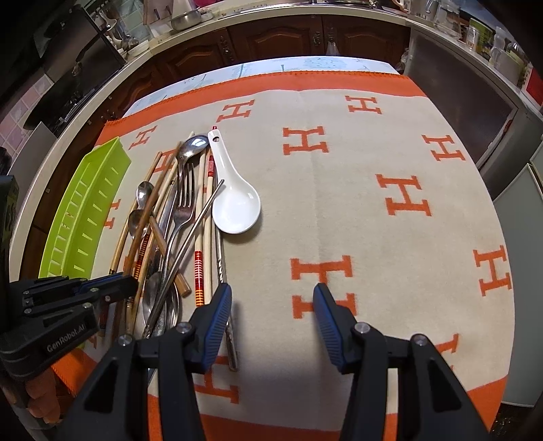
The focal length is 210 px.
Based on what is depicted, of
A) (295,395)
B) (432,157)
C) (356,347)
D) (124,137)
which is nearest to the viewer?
(356,347)

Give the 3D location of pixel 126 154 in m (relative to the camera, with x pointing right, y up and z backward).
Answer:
(-0.221, 0.120, -0.242)

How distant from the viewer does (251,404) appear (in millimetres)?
111

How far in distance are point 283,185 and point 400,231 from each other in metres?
0.11

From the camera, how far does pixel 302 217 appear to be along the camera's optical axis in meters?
0.17

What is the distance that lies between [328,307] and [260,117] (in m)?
0.23

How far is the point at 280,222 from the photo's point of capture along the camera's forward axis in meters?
0.17

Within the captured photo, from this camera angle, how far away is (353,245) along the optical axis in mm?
149

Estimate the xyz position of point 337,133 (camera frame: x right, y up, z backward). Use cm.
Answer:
(7.1, 11.0, -20.0)

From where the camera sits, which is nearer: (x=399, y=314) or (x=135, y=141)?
(x=399, y=314)

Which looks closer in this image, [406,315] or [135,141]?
[406,315]

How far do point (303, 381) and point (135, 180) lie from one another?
0.959ft

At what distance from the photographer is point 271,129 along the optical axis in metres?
0.22

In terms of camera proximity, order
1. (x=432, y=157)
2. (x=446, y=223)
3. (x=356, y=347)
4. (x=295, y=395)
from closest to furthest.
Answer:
(x=356, y=347) → (x=295, y=395) → (x=446, y=223) → (x=432, y=157)

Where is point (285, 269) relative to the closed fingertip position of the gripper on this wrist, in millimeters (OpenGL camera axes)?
(8, 10, -22)

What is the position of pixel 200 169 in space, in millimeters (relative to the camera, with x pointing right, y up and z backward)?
(-76, 68, -204)

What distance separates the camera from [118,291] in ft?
0.43

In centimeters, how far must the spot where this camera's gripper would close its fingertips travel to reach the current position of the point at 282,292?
1.7

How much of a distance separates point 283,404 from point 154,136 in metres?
0.37

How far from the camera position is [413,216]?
0.489 feet

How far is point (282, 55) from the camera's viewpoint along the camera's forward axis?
2.030 feet

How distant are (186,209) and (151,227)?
0.04 meters

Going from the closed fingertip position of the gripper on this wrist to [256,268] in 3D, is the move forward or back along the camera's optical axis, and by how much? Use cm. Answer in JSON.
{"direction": "forward", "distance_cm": 2.6}

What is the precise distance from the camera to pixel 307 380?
0.377 ft

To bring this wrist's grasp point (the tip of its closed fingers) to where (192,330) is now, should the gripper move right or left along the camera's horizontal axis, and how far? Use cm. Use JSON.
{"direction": "left", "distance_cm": 3.4}

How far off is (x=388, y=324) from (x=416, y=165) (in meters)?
0.16

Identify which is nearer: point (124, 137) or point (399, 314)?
point (399, 314)
